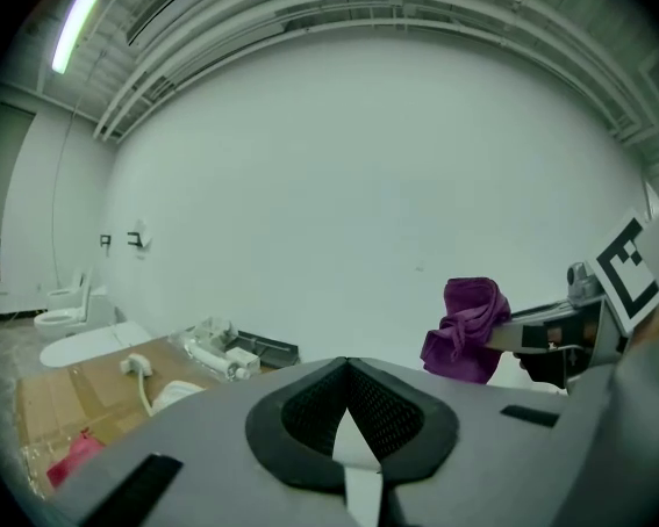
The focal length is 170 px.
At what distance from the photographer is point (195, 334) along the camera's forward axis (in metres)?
0.605

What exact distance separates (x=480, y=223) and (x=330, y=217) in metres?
0.582

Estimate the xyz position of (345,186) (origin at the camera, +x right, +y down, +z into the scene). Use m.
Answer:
(0.060, -0.302, 0.650)

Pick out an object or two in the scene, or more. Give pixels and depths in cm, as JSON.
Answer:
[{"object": "cloth", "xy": [467, 331], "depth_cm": 12.8}, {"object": "plain white wall", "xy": [345, 173], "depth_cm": 65.2}]

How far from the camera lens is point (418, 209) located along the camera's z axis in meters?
0.582

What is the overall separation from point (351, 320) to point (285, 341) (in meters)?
0.292

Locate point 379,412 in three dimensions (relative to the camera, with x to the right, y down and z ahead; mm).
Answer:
(23, 71, 65)

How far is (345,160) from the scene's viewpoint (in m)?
0.655

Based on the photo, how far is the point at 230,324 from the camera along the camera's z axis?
73.8 centimetres

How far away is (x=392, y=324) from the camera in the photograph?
1.919 ft

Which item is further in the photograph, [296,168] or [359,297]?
[296,168]

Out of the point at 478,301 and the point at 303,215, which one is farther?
the point at 303,215

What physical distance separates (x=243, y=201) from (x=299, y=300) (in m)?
0.523

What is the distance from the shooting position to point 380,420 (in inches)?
2.51

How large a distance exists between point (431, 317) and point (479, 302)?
0.486 metres

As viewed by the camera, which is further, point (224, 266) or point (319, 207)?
point (224, 266)

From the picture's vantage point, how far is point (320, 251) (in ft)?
2.165

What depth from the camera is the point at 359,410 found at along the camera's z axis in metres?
0.082
